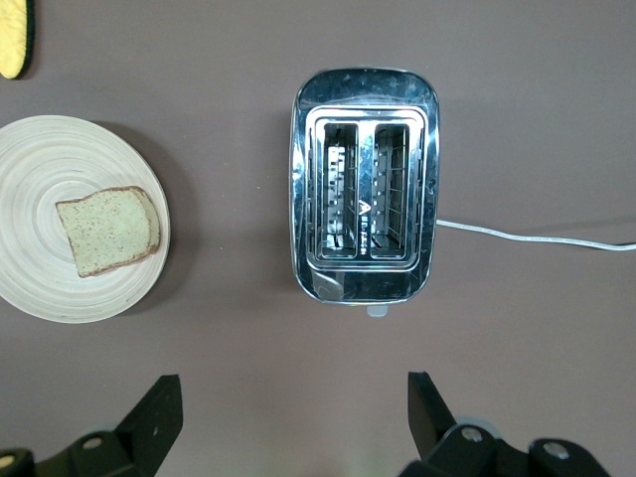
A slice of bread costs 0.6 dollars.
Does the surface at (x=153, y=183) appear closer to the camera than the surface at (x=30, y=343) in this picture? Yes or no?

yes

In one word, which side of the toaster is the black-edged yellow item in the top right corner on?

Left

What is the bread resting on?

The bread is on a round, pale plate.

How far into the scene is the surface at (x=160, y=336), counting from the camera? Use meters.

0.622

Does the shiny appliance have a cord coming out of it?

Yes, a pale cord runs from its side toward the right edge.

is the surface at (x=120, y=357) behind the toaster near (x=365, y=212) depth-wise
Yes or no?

yes

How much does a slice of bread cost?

0.6 dollars

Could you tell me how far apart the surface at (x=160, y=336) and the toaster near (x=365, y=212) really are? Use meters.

0.419

